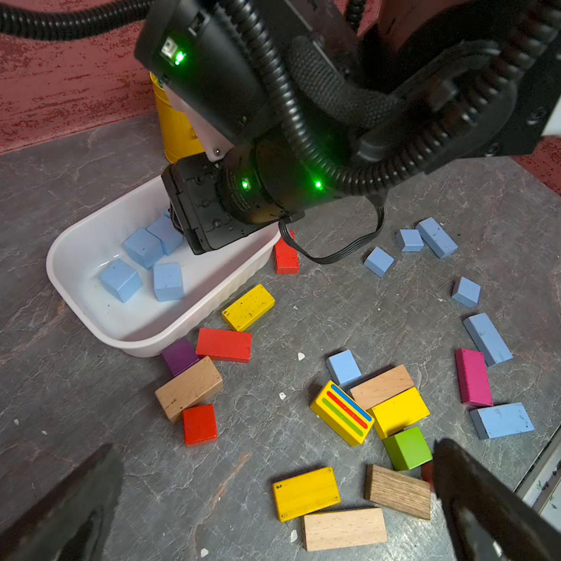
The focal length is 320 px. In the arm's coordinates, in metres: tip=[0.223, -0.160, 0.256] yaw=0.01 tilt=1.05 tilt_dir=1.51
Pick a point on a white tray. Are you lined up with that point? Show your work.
White tray: at (139, 326)
Where the gripper would land if it went straight down: (244, 484)
Gap right in the image ≈ -0.129 m
Gap up in the image ≈ 0.144 m
Image right, in the arm's axes = (cos(yaw), sin(yaw)) = (cos(0.01), sin(0.01)) = (1.000, 0.010)
Image up, in the arm's axes = (-sin(yaw), cos(yaw)) = (-0.010, 1.000)
Move = gap right × image right + gap up × image up = -0.129 × (1.000, 0.010) + 0.144 × (-0.010, 1.000) = (-0.130, 0.143) m
Goal = tip + move = (0.223, -0.160) + (-0.130, 0.143) = (0.093, -0.017) m
Distance to move = √((-0.130)² + 0.143²) = 0.193 m
Lined up (within 0.02 m)? 0.193 ≥ 0.02, so no
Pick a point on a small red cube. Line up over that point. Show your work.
Small red cube: at (201, 431)
Where the gripper would land if it went straight down: (244, 484)
Gap right in the image ≈ -0.043 m
Gap up in the image ≈ 0.038 m
Image right, in the arm's axes = (cos(yaw), sin(yaw)) = (cos(0.01), sin(0.01)) = (1.000, 0.010)
Image up, in the arm's axes = (-sin(yaw), cos(yaw)) = (-0.010, 1.000)
Move = gap right × image right + gap up × image up = -0.043 × (1.000, 0.010) + 0.038 × (-0.010, 1.000) = (-0.043, 0.038) m
Goal = tip + move = (0.223, -0.160) + (-0.043, 0.038) = (0.180, -0.122) m
Distance to move = √((-0.043)² + 0.038²) = 0.057 m
Lined up before the move (within 0.02 m)? 0.057 ≥ 0.02, so no
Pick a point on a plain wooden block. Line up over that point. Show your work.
Plain wooden block: at (344, 528)
Where the gripper would land if it went straight down: (244, 484)
Gap right in the image ≈ 0.091 m
Gap up in the image ≈ -0.033 m
Image right, in the arm's axes = (cos(yaw), sin(yaw)) = (cos(0.01), sin(0.01)) = (1.000, 0.010)
Image up, in the arm's axes = (-sin(yaw), cos(yaw)) = (-0.010, 1.000)
Move = gap right × image right + gap up × image up = 0.091 × (1.000, 0.010) + (-0.033) × (-0.010, 1.000) = (0.091, -0.032) m
Goal = tip + move = (0.223, -0.160) + (0.091, -0.032) = (0.314, -0.192) m
Distance to move = √(0.091² + (-0.032)²) = 0.096 m
Lined up before the move (within 0.02 m)? 0.096 ≥ 0.02, so no
